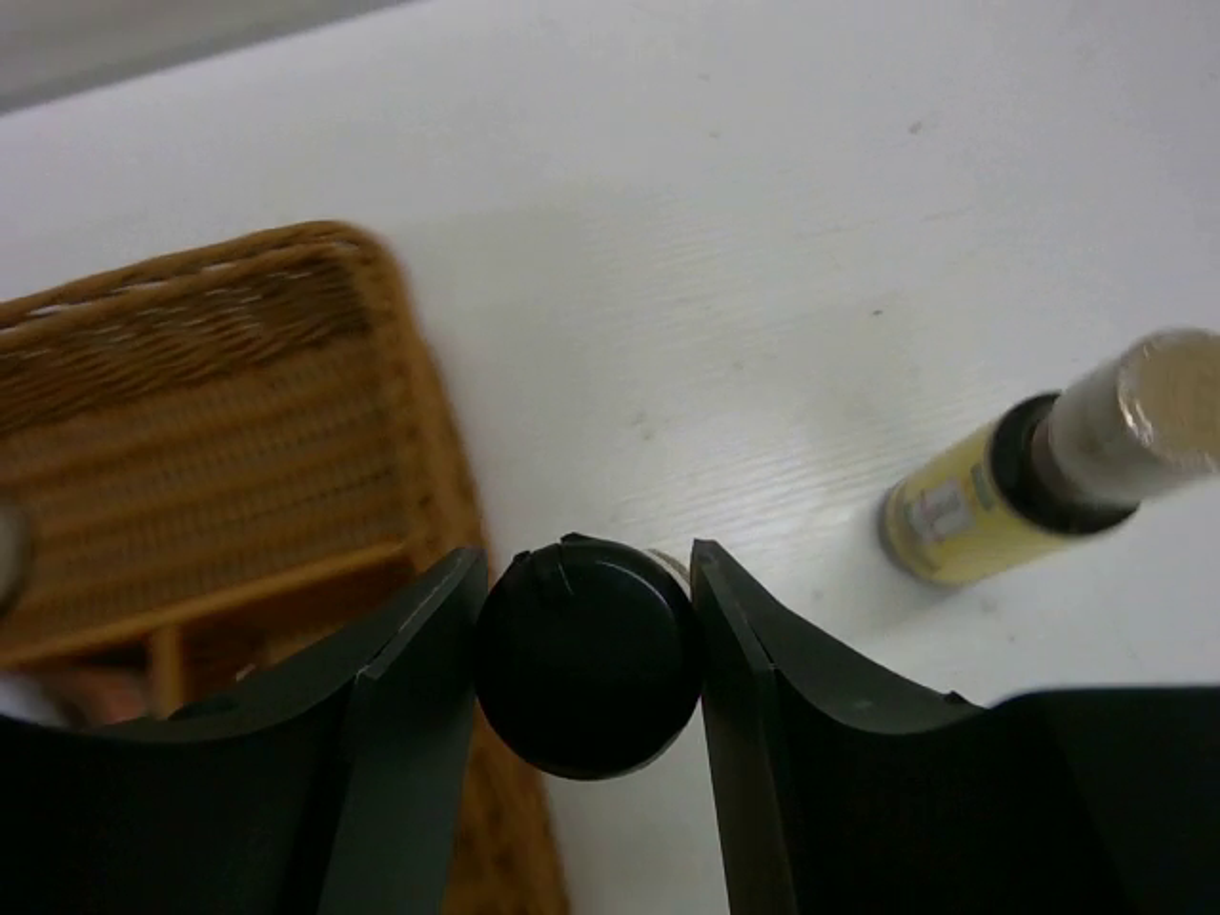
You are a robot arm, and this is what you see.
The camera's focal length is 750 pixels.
1. What would you say the width of the black-capped bottle is?
3.6 cm
2. Depth-wise, which is further back, the tan cap or the black-capped bottle?
The tan cap
3. Distance of the tan cap at pixel (1150, 410) relative to the black-capped bottle at pixel (586, 668)?
11.3 cm
